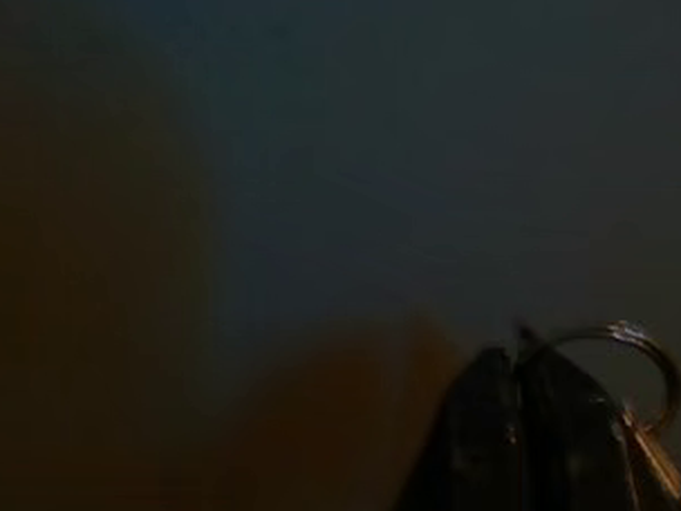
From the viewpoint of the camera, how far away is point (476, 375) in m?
0.093

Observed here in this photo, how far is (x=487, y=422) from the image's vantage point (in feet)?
0.284

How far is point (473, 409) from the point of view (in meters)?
0.088

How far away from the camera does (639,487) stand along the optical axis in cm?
7.3

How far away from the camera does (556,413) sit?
86 mm

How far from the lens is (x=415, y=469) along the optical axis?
8.5 centimetres
